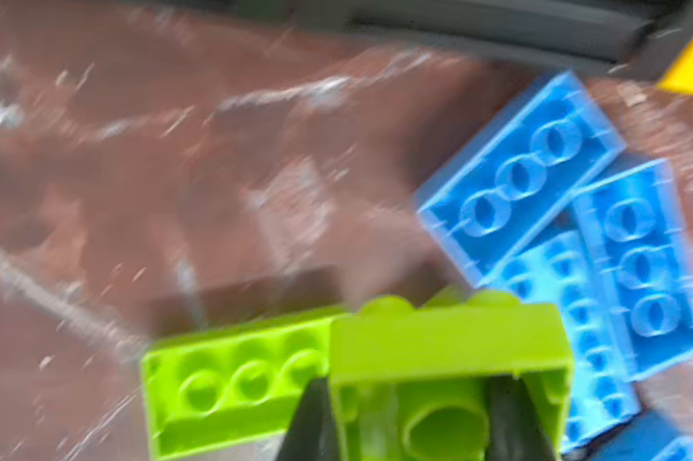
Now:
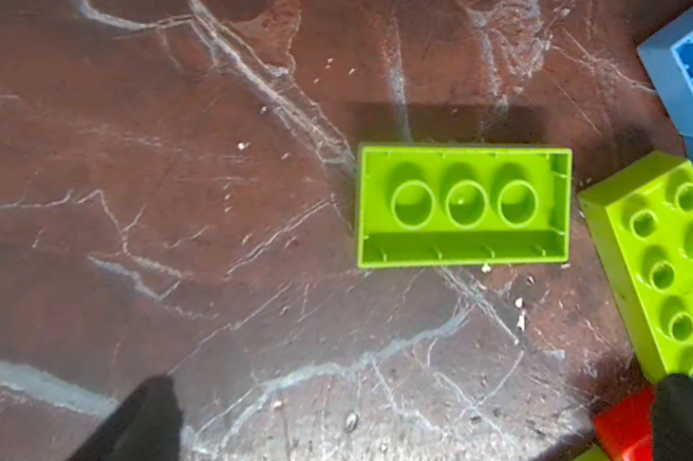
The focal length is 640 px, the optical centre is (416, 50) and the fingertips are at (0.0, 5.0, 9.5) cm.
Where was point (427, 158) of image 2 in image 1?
[210, 346]
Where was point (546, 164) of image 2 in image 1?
[328, 329]
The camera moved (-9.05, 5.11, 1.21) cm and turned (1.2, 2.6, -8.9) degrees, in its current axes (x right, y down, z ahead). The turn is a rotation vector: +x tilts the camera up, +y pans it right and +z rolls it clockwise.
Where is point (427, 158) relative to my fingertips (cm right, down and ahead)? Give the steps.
In image 1: (210, 346)
Lens distortion: small
Without the rotation = (210, 346) rotated by (-1.2, -2.6, 8.9) degrees = (130, 329)
Shift in x = 130 - 427 = -297 px
Pixels from centre = 130 - 416 = -286 px
Depth = (focal length · move right - pixels from centre · move ahead) / shift = (640 · (-9.05) - (-286) · 1.21) / (-297) = (-5792 - (-346.06)) / (-297) = -5445.94 / (-297) = 18.3 cm
Right of the camera ≈ 0.3 cm
Down from the camera ≈ 2.9 cm
From the fingertips = (right, down, depth) - fingertips = (0.3, 2.9, 18.3) - (0.0, 5.0, 9.5) = (0.3, -2.1, 8.8) cm
Is that point where the fingertips would close? no
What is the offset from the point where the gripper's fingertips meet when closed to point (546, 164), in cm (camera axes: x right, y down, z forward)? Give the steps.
In image 1: (328, 329)
Lens distortion: small
Without the rotation = (328, 329) rotated by (-1.2, -2.6, 8.9) degrees = (253, 328)
Shift in x = 253 - 546 = -293 px
Pixels from centre = 253 - 416 = -163 px
Depth = (focal length · move right - pixels from centre · move ahead) / shift = (640 · (-9.05) - (-163) · 1.21) / (-293) = (-5792 - (-197.23)) / (-293) = -5594.77 / (-293) = 19.1 cm
Right of the camera ≈ 3.9 cm
Down from the camera ≈ 3.2 cm
From the fingertips = (right, down, depth) - fingertips = (3.9, 3.2, 19.1) - (0.0, 5.0, 9.5) = (3.9, -1.8, 9.6) cm
Is that point where the fingertips would close? no
